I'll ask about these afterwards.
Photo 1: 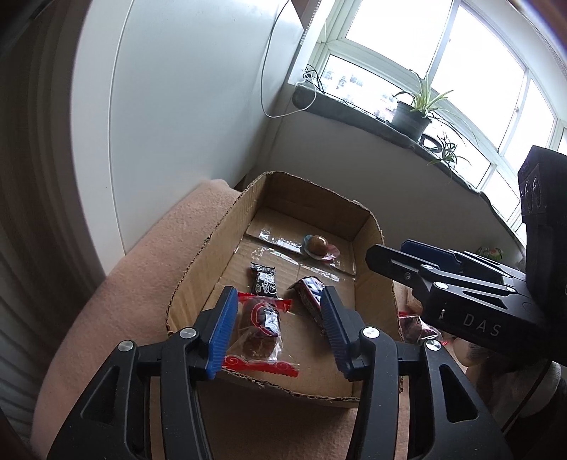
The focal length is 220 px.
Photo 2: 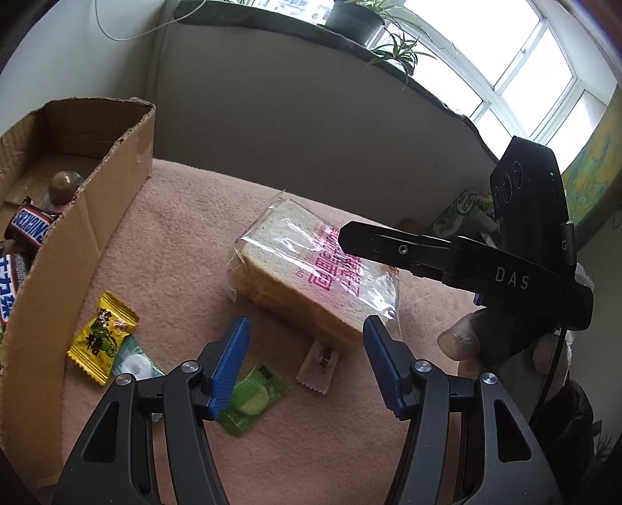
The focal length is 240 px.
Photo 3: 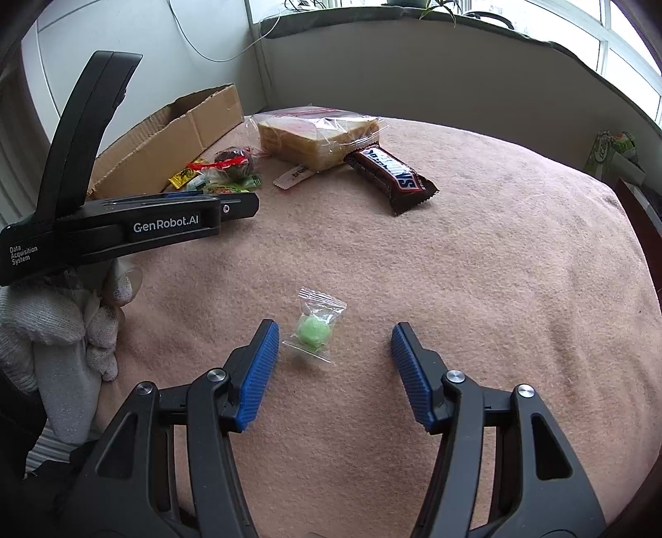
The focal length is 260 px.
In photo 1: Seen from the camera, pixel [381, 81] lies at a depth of 1049 millimetres.
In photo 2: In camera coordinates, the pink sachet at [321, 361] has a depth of 145 millimetres.
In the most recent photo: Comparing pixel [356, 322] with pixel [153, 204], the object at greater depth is pixel [356, 322].
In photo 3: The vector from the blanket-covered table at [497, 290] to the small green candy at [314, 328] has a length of 111 millimetres.
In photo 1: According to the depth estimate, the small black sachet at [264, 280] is 214 millimetres from the camera.
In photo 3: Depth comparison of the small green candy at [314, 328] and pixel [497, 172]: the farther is pixel [497, 172].
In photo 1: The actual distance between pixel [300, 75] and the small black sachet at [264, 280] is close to 833 millimetres.
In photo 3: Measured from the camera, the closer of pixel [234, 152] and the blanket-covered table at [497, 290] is the blanket-covered table at [497, 290].
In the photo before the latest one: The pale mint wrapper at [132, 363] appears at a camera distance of 93 millimetres.
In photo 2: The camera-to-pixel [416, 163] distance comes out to 667 millimetres.
